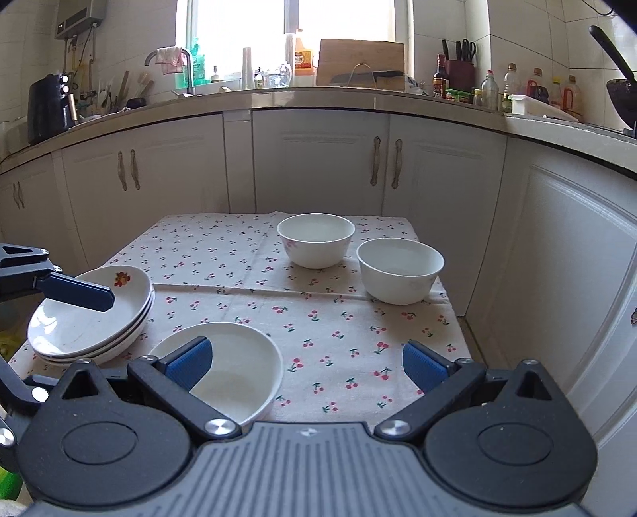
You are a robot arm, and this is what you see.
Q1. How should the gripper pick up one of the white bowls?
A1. Gently, by the rim

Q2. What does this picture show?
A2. A robot gripper faces a kitchen table with white bowls and a stack of plates on a patterned cloth, with cabinets and a cluttered counter behind.

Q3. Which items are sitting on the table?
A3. Three white bowls, stacked plates and a patterned cloth

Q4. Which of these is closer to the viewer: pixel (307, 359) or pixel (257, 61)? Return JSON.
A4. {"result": "pixel (307, 359)"}

